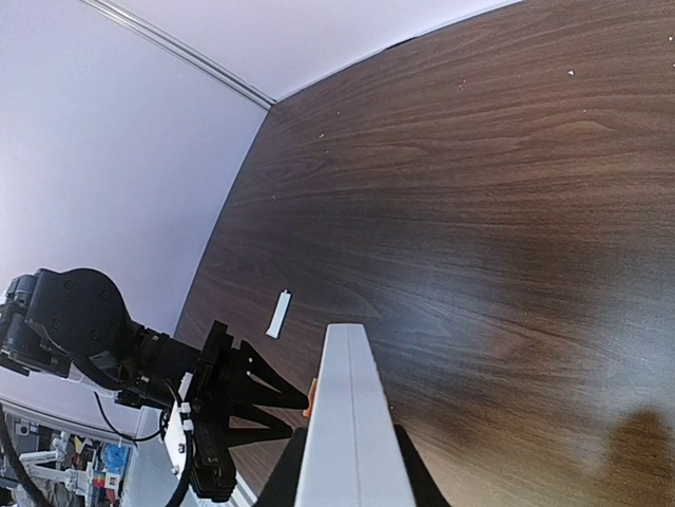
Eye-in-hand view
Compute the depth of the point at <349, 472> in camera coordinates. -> 6 centimetres
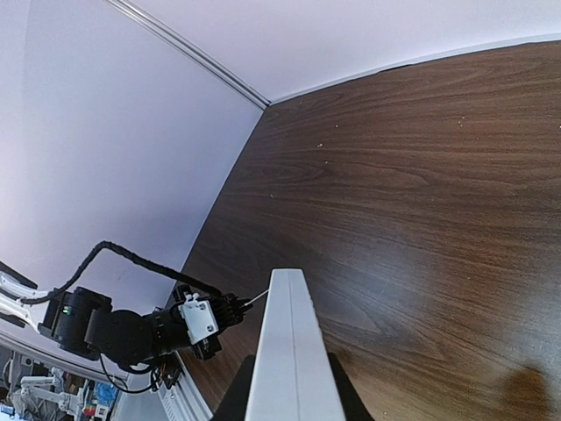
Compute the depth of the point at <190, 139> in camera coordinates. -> 82 centimetres
